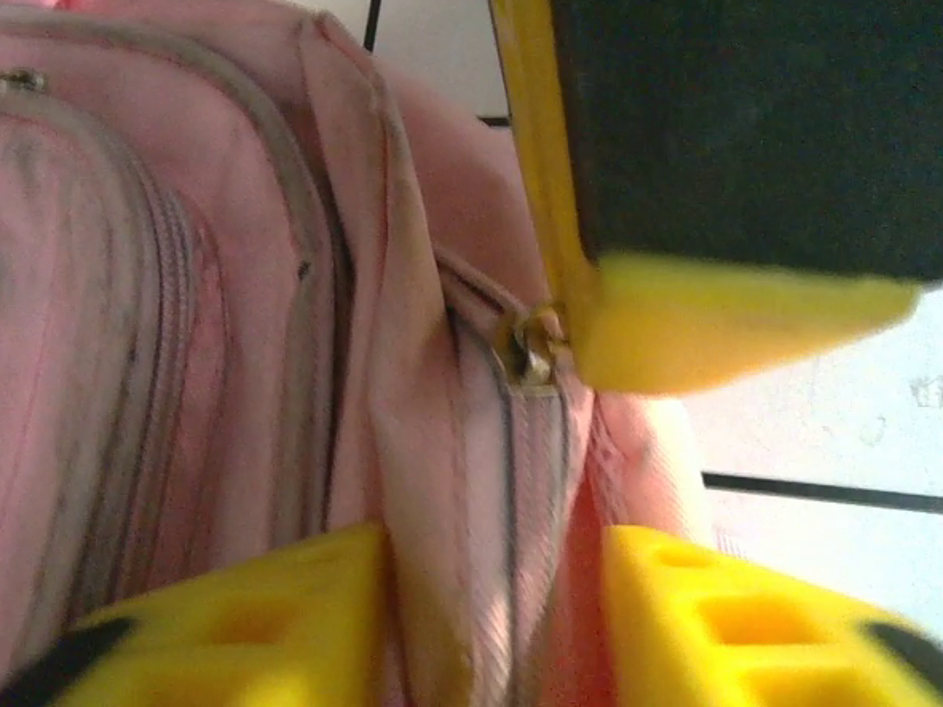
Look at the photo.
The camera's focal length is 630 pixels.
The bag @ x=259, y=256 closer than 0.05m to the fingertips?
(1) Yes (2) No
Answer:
(2) No
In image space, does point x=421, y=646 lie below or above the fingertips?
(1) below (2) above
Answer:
(1) below
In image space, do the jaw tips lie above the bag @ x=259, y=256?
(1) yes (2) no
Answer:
(2) no
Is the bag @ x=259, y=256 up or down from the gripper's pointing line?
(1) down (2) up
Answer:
(2) up
